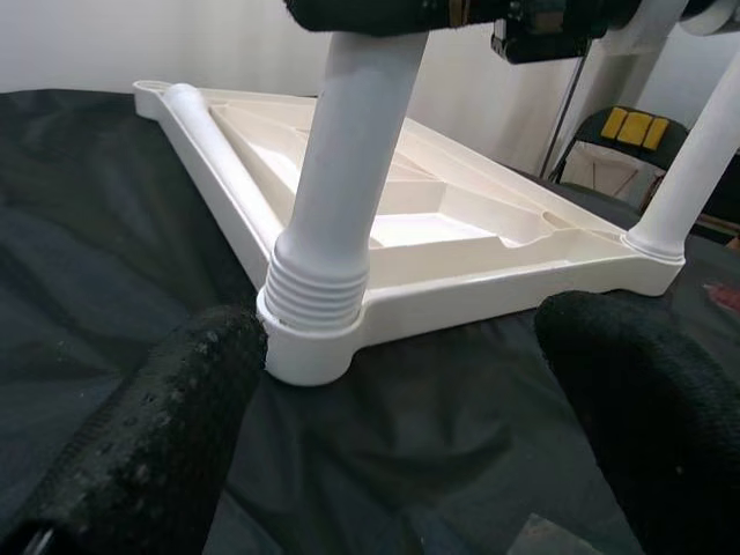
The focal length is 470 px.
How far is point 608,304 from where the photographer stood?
0.086 m

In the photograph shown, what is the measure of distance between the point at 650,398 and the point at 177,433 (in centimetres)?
6.8

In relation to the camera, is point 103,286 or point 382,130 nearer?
point 382,130

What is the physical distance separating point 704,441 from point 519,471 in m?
0.186

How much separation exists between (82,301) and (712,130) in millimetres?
473

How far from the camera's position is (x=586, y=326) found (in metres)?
0.083

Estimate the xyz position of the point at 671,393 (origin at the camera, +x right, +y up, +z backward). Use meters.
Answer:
(0.042, -0.017, -0.066)

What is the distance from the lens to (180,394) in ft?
0.215

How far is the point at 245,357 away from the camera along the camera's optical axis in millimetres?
88

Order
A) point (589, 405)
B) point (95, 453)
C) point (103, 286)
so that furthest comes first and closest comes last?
1. point (103, 286)
2. point (589, 405)
3. point (95, 453)

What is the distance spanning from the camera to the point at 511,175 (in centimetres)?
51.0

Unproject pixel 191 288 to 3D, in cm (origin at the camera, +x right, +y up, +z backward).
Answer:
(-11.5, -0.8, -29.5)

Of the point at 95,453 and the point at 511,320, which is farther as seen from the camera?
the point at 511,320

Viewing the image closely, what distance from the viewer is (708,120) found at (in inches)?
15.07

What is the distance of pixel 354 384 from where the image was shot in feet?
0.824

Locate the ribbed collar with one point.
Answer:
[315,298]

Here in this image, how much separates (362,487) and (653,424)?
6.22 inches

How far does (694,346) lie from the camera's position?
7.1cm
